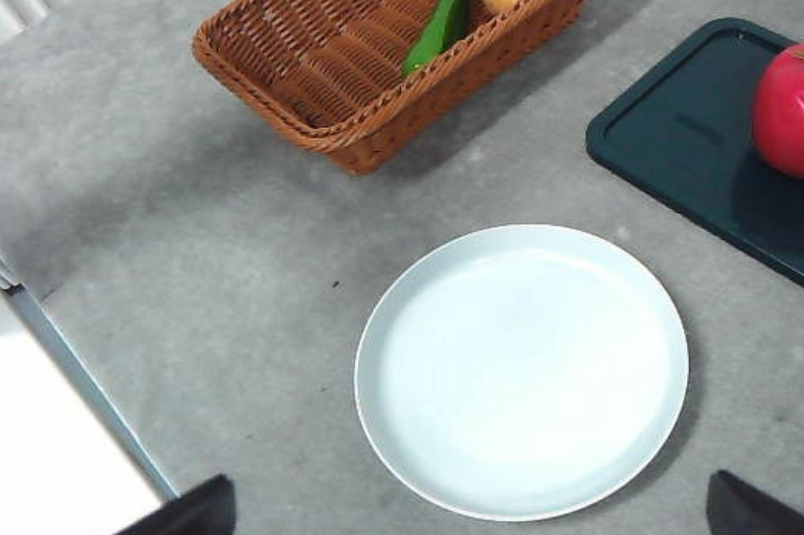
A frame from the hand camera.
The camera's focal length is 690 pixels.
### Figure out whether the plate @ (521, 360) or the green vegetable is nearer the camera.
The plate.

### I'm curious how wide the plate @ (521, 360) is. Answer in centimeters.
Approximately 18.5 cm.

